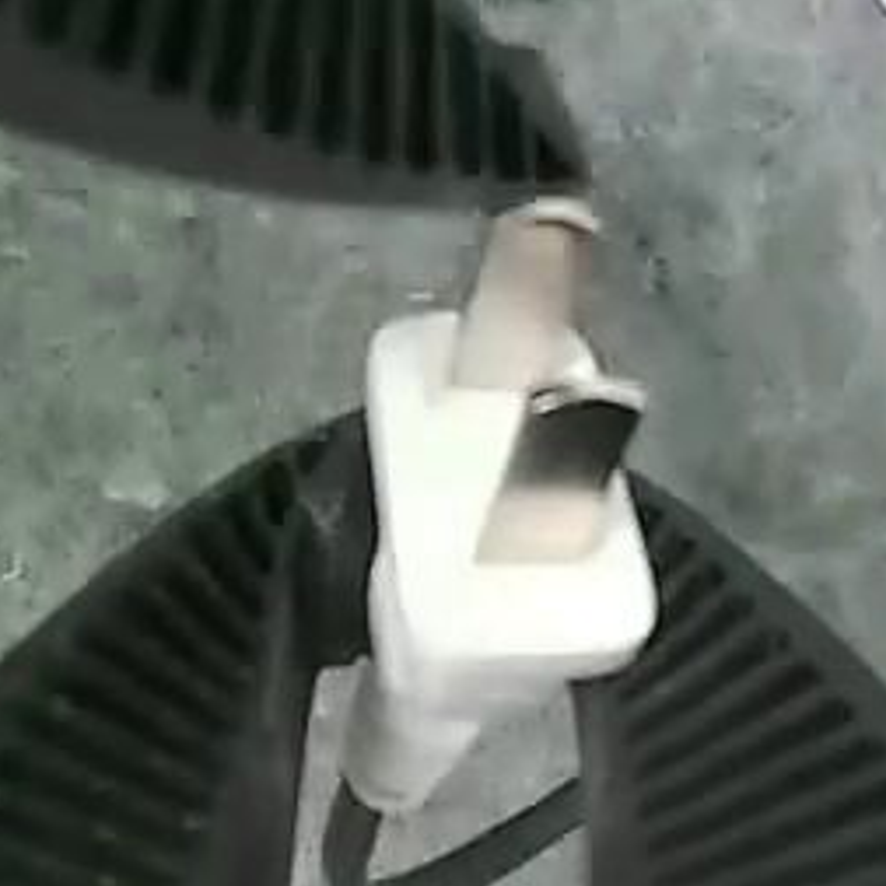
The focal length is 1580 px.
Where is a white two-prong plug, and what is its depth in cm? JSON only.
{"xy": [516, 593], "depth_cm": 10.6}
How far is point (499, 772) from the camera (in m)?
0.248
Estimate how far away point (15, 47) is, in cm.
6.6
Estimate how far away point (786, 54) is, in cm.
28.8
